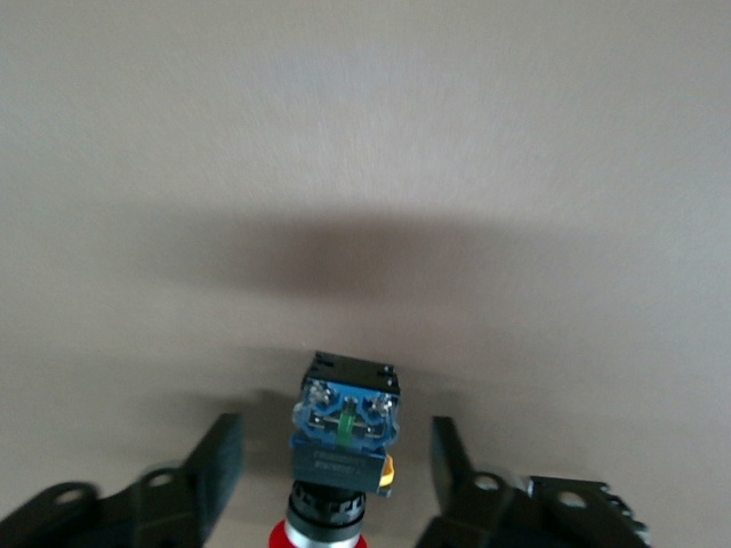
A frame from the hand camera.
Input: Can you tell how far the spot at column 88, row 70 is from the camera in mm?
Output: 158
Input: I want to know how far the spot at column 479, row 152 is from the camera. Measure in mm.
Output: 161
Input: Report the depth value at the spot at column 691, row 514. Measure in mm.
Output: 184
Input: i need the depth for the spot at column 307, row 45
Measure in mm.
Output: 155
